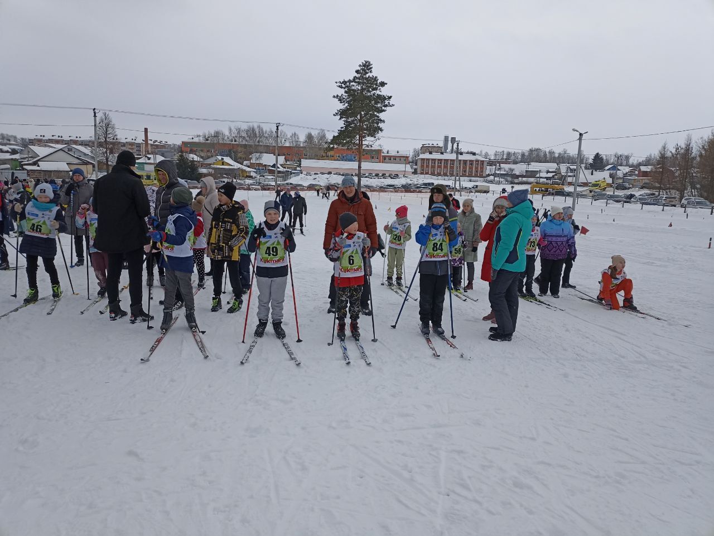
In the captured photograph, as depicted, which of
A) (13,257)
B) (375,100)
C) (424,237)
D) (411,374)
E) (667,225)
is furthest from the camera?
(375,100)

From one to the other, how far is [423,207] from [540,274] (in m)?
23.8

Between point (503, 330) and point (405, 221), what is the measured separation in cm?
313

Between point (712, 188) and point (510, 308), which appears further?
point (712, 188)

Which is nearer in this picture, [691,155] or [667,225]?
[667,225]

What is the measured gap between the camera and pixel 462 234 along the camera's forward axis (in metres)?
6.67

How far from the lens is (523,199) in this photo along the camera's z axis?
5.47 meters

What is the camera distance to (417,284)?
876cm

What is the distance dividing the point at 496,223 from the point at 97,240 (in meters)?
5.93

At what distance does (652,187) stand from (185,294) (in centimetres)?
7377

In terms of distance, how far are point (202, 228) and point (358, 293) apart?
115 inches

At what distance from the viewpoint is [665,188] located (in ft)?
171

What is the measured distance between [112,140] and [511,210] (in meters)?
72.2

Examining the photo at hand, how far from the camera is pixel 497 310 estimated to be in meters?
5.64

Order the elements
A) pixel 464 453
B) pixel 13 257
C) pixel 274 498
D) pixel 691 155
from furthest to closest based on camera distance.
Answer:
pixel 691 155, pixel 13 257, pixel 464 453, pixel 274 498

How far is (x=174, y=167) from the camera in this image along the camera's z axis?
639 centimetres

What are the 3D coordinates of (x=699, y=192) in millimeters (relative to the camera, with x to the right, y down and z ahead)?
(38920, -8628, 45094)

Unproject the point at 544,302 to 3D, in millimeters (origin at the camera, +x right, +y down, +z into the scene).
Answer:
(3665, 666, 7766)

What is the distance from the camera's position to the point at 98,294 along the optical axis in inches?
262

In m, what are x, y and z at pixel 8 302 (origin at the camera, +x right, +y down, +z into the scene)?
(-5.53, 0.54, 6.29)

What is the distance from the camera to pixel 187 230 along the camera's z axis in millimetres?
5227

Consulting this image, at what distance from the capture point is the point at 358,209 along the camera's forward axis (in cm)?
582

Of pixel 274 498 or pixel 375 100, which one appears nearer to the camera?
pixel 274 498
